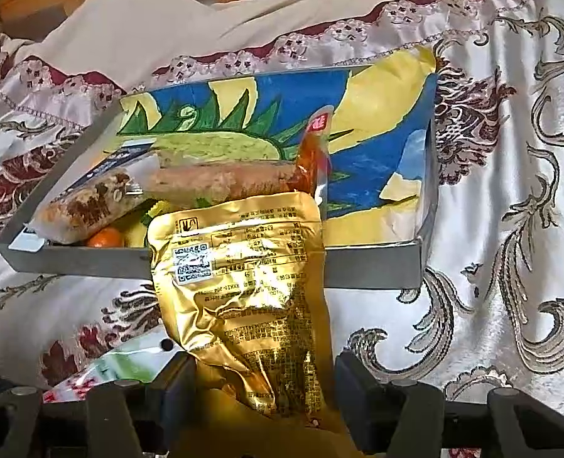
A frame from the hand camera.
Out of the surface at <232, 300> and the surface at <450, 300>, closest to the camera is the surface at <232, 300>.
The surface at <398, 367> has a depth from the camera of 23.3 cm.
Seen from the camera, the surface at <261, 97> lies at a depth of 47.7 cm.
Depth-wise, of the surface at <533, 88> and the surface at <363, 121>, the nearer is the surface at <533, 88>.
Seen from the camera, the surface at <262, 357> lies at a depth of 13.5 cm.
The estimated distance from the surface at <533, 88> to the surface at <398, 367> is 28.1 cm.
